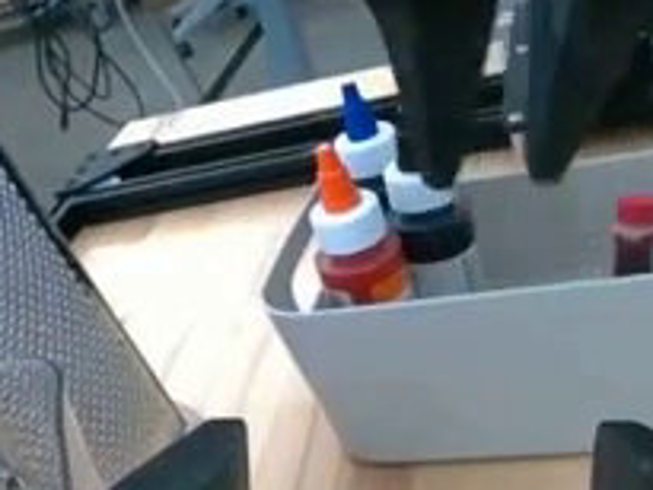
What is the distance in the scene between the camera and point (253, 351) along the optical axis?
1.674 ft

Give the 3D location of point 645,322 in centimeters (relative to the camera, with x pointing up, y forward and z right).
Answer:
(-2.6, 33.5, 10.4)

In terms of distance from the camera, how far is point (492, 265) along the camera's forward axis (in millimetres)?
488

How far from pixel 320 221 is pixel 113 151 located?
0.41m

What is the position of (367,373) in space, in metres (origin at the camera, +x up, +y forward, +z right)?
(-0.048, 0.378, 0.015)

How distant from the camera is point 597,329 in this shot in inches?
13.41

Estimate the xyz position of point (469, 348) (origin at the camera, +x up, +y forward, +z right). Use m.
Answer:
(-0.036, 0.359, 0.050)

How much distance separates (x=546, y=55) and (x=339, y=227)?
13.3 cm

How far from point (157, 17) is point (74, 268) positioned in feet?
11.08

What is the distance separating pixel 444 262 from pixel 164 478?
324mm

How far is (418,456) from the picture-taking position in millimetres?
400

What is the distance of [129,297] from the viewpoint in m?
0.60

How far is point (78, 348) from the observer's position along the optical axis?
405mm

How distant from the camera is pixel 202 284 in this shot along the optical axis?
0.59 m

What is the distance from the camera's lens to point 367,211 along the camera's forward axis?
1.265 ft

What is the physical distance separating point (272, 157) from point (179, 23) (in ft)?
9.93

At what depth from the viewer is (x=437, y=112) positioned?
31.0cm
